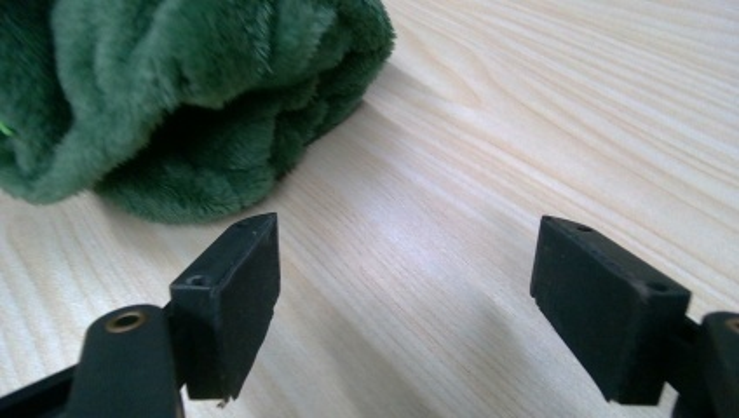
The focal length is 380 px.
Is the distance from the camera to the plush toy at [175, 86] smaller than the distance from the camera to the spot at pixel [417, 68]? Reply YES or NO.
YES
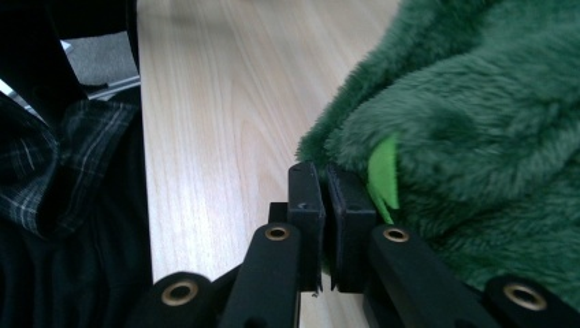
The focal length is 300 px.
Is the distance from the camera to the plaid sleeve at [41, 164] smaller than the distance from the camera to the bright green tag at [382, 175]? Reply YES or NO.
NO
